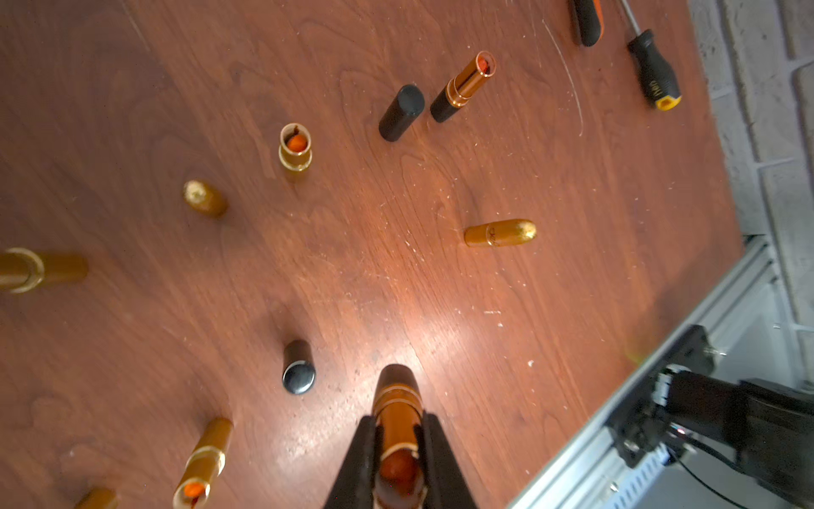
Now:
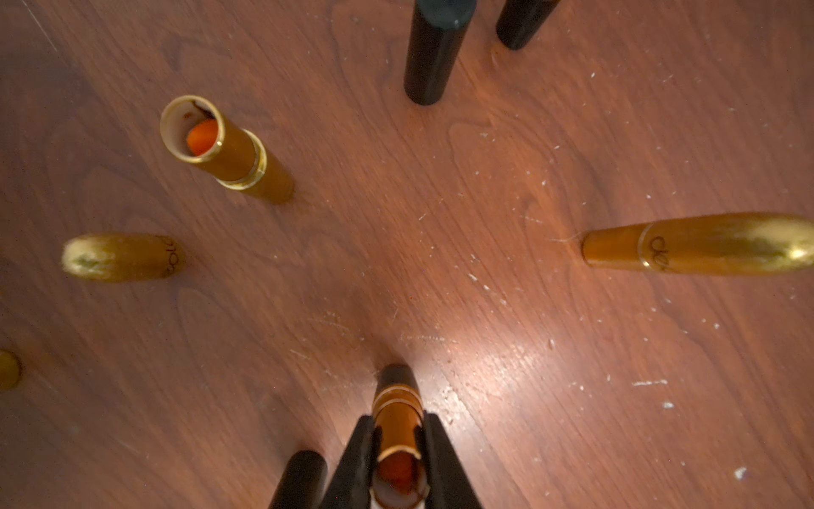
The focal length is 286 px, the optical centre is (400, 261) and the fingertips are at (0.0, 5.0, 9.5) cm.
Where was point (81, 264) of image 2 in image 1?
[194, 196]
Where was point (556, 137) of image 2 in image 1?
[456, 173]
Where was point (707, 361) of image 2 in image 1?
[519, 303]
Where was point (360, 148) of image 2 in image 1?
[350, 158]
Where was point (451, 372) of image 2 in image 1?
[391, 297]
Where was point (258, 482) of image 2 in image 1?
[264, 360]
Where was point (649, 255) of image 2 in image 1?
[489, 237]
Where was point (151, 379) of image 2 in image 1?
[194, 285]
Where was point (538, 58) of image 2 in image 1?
[450, 129]
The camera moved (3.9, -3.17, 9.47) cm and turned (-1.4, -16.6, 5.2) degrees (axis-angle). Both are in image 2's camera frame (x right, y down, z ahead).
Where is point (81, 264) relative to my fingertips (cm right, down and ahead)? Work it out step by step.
In image 1: (194, 196)
Lens distortion: small
Without the rotation = (194, 196) rotated by (1.4, 16.6, -5.2) degrees = (296, 211)
Disparity in x = 296 - 81 = 215 px
Pixels from centre = 296 - 400 = -104 px
Depth = (focal length * move right - pixels from centre * move ahead) / disparity = (286 * 3.9 - (-104) * 9.47) / 215 = (1115.4 - (-984.88)) / 215 = 2100.28 / 215 = 9.8 cm
Right of the camera = (x - centre x) * depth / focal length = (81 - 400) * 9.8 / 286 = -10.9 cm
Down from the camera = (y - centre y) * depth / focal length = (264 - 261) * 9.8 / 286 = 0.1 cm
From the fingertips = (right, down, depth) - fingertips = (-10.9, 0.1, 9.8) - (0.0, 5.0, 9.5) = (-10.9, -4.9, 0.3) cm
Is that point where the fingertips would close? no
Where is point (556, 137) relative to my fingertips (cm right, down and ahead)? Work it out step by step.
In image 1: (456, 173)
Lens distortion: small
Without the rotation = (456, 173) rotated by (1.4, 16.6, -5.2) degrees = (541, 146)
Disparity in x = 541 - 556 = -15 px
Pixels from centre = 541 - 400 = 141 px
Depth = (focal length * move right - pixels from centre * move ahead) / disparity = (286 * 3.9 - 141 * 9.47) / (-15) = (1115.4 - 1335.27) / (-15) = -219.87 / (-15) = 14.7 cm
Right of the camera: about 8.0 cm
Down from the camera: about -6.0 cm
From the fingertips = (right, down, depth) - fingertips = (8.0, -6.0, 14.7) - (0.0, 5.0, 9.5) = (8.0, -11.0, 5.2) cm
Is that point where the fingertips would close? no
